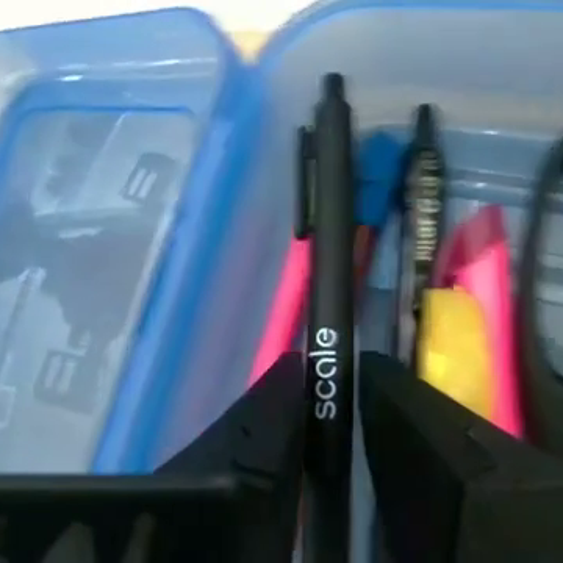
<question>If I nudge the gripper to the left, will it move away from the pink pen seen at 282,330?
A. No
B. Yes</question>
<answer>A.</answer>
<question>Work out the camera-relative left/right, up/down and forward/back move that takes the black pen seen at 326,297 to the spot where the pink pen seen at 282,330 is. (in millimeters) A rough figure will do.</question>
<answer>8 mm left; 8 mm down; 26 mm forward</answer>
